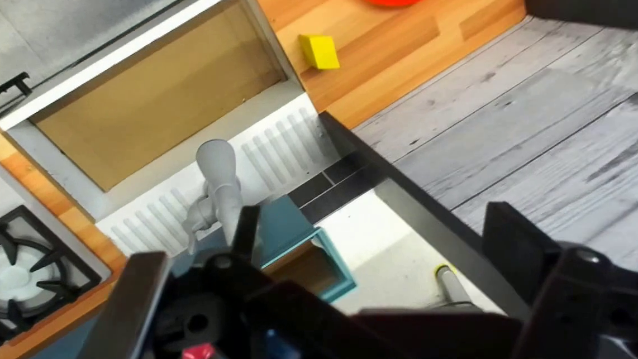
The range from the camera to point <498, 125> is 44.2 cm.
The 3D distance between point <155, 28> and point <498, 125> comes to 39.6 cm.
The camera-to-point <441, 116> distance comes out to 50.3 cm.
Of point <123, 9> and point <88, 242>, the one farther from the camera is point <123, 9>.
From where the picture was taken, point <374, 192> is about 50.1 cm away.
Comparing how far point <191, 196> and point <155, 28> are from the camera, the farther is point <191, 196>.
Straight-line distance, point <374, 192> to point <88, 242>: 36.9 cm.
